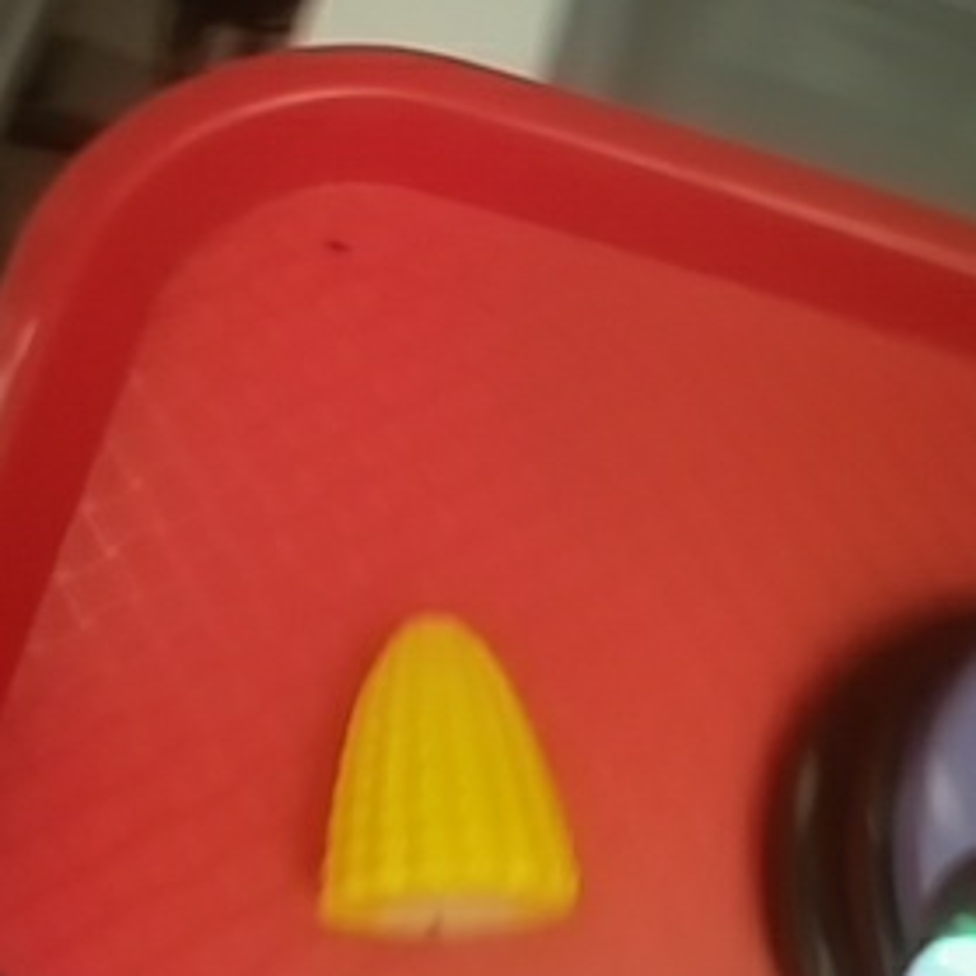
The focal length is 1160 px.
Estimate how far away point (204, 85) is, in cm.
17.2
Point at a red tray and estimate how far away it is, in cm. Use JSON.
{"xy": [365, 341], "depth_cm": 18.2}
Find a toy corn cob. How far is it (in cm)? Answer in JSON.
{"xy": [453, 844], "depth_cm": 13.6}
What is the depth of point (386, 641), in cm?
16.9
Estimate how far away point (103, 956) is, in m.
0.151
